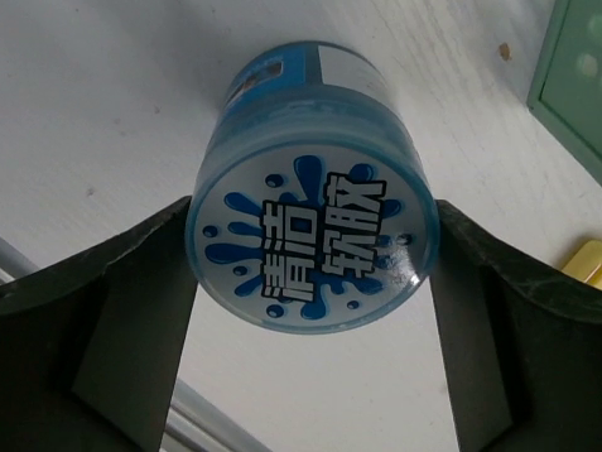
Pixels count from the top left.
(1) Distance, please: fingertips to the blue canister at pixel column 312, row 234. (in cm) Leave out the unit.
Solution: 2.9
